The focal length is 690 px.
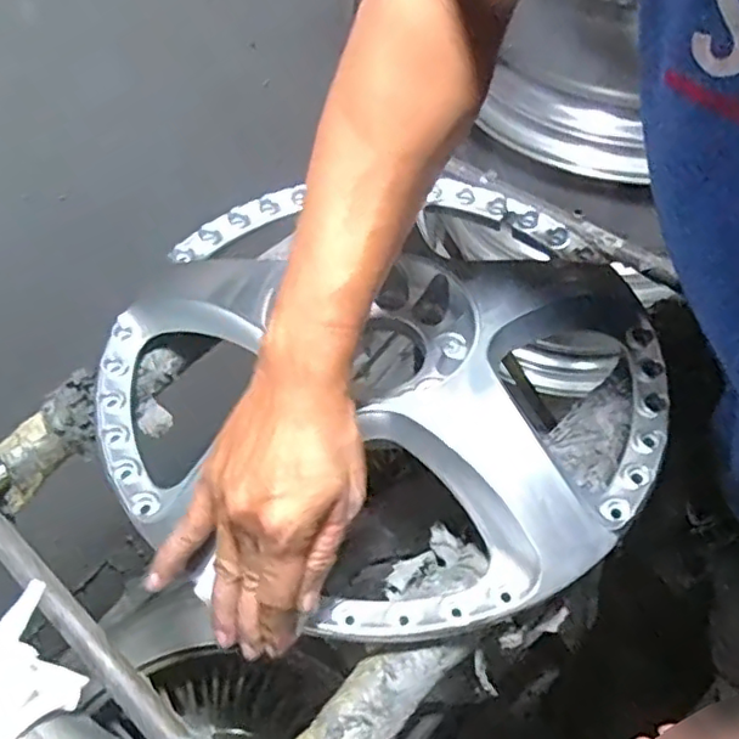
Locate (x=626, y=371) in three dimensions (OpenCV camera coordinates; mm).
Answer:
(195, 1, 525)

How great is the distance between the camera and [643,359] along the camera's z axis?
51.9cm

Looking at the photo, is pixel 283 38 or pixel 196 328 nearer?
pixel 196 328

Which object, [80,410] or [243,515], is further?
[80,410]

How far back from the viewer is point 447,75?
0.361m

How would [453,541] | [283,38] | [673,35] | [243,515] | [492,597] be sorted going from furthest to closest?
[283,38] > [453,541] > [492,597] > [243,515] > [673,35]

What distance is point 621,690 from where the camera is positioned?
3.168 ft

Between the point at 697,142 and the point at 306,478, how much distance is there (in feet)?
0.787

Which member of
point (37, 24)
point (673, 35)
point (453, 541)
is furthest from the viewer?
point (37, 24)

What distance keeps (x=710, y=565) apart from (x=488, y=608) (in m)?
0.214

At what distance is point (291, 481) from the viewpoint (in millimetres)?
359

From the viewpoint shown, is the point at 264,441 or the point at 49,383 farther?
the point at 49,383

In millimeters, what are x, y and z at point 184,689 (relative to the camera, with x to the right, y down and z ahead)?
(-197, 341, 739)

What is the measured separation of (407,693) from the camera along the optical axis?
400 mm

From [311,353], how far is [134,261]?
0.502 m

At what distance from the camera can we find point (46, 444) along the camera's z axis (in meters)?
0.507

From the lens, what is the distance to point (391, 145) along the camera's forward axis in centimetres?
36.6

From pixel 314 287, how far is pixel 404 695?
23.8 cm

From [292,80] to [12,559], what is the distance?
2.036 feet

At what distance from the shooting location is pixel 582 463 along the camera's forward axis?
19.24 inches

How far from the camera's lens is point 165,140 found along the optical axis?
767 millimetres

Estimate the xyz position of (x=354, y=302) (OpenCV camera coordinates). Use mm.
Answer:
(-8, -37, 375)

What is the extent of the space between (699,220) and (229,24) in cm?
60.1
